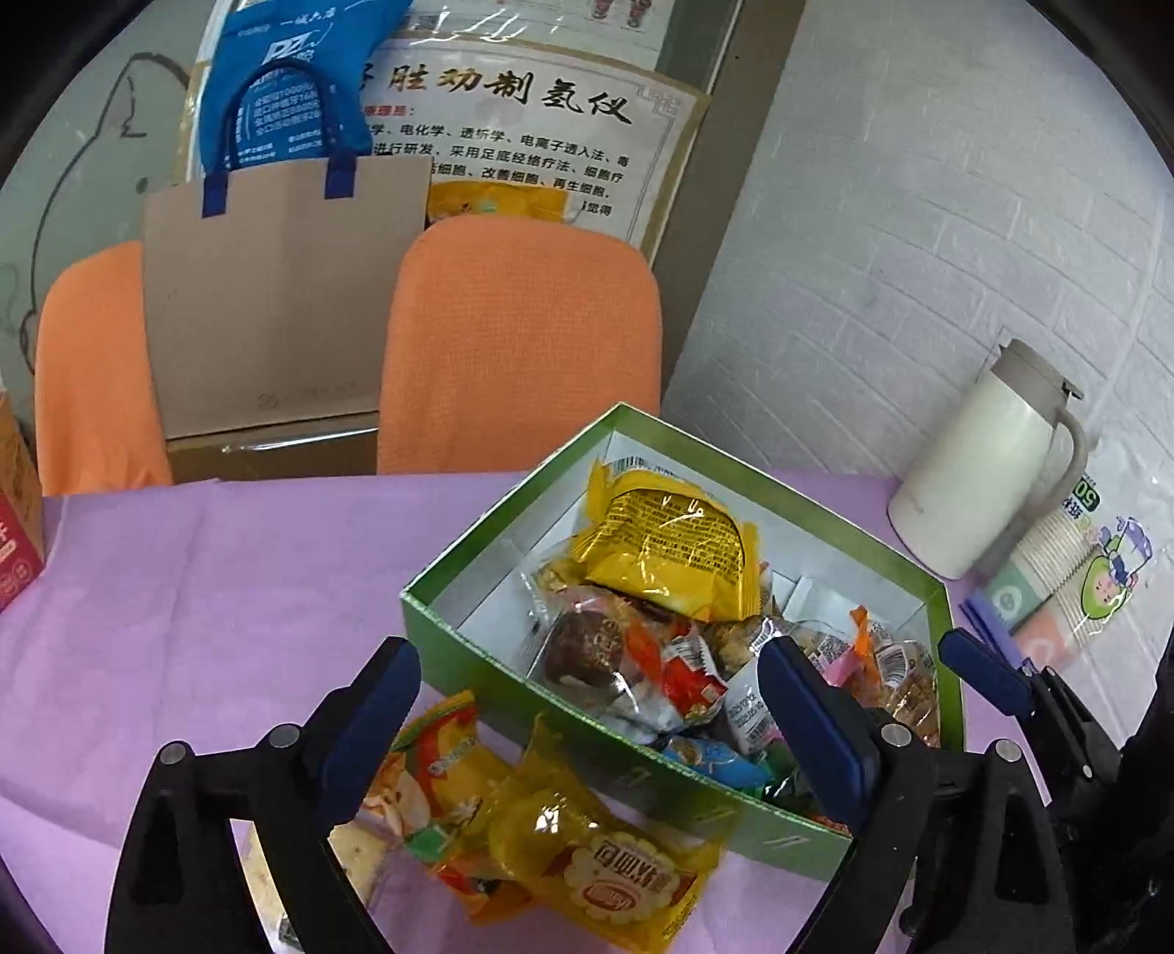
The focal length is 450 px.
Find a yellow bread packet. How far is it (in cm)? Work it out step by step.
Pixel: (658, 541)
Edge pixels: (584, 512), (758, 574)
Size in the image = sqrt((758 - 584)**2 + (574 - 512)**2) = 185 px
Physical size ~ 9.2 cm
Depth = focal length * physical size / size in the image = 450 * 9.2 / 185 = 22.4 cm
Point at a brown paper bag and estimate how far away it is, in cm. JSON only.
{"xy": [266, 303], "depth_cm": 43.0}
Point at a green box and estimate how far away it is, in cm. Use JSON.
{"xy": [467, 610], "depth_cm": 22.8}
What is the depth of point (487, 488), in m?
0.315
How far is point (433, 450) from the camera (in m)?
0.526
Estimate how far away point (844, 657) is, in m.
0.177
